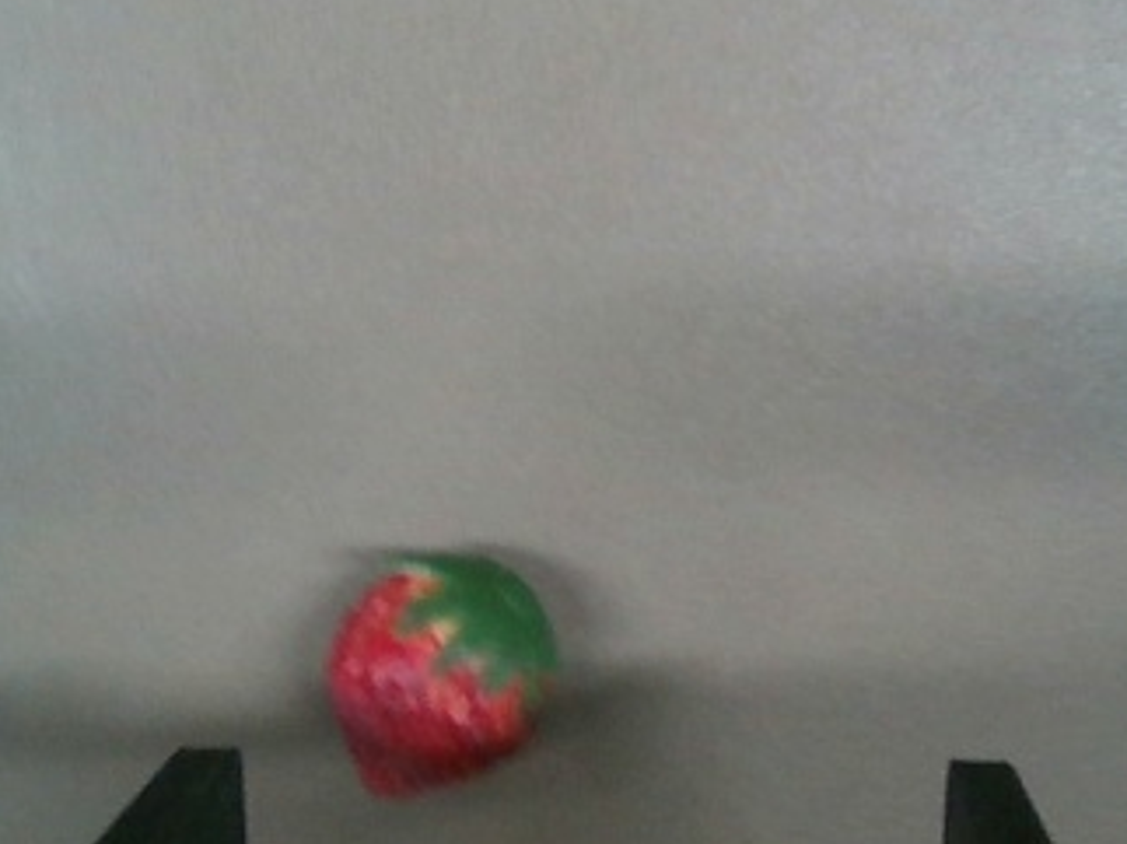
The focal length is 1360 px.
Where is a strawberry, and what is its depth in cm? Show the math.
Pixel: (446, 656)
Endpoints: (336, 707), (547, 622)
Span in the image = √((547 − 336)² + (707 − 622)²) = 227 px
Actual span ≈ 3.2 cm
Distance from the camera = focal length × actual span / span in the image = 1360 × 3.2 / 227 = 19.2 cm
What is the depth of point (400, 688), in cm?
19.1
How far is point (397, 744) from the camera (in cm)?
19.4
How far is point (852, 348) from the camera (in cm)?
21.2
